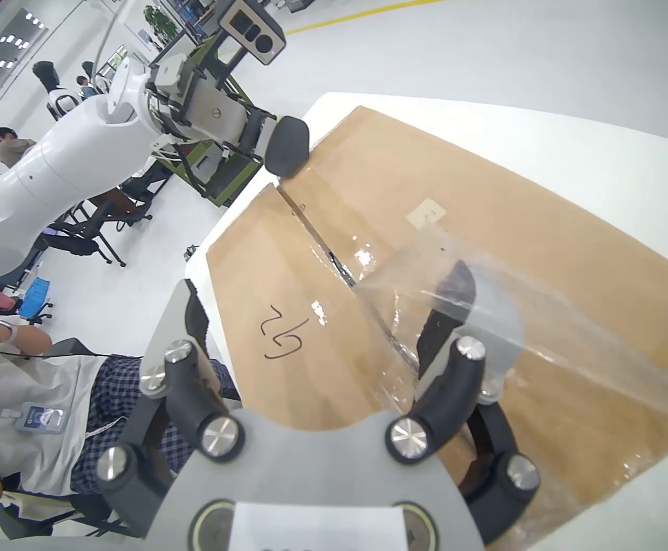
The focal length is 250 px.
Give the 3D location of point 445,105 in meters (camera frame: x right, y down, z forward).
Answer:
(0.204, -0.272, 0.402)

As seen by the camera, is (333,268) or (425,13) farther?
(425,13)

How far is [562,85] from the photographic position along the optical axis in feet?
3.199

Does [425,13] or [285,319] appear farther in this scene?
[425,13]

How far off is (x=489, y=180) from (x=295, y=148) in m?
0.179

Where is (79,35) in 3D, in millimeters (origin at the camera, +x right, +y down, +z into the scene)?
(-4158, -3935, 3665)

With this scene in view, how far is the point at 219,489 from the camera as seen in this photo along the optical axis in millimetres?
50

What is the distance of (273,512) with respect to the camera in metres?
0.046

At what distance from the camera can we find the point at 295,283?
0.672 feet

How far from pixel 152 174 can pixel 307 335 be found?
312.6 centimetres

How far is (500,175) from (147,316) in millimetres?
2117

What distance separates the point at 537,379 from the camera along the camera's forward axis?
0.099m

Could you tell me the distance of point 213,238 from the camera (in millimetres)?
615

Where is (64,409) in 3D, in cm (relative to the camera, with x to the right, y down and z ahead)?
(-68.6, 37.9, 60.4)

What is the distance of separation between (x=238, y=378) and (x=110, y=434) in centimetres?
74.2

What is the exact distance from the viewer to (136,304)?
1.866 m

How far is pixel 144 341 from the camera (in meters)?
1.616

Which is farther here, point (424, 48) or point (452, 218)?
point (424, 48)

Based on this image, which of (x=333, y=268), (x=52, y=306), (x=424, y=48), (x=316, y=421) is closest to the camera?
(x=316, y=421)

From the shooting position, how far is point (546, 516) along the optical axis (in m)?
0.088

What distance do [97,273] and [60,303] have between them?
0.743 meters

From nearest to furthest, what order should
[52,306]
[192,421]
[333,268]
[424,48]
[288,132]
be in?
[192,421], [333,268], [288,132], [424,48], [52,306]
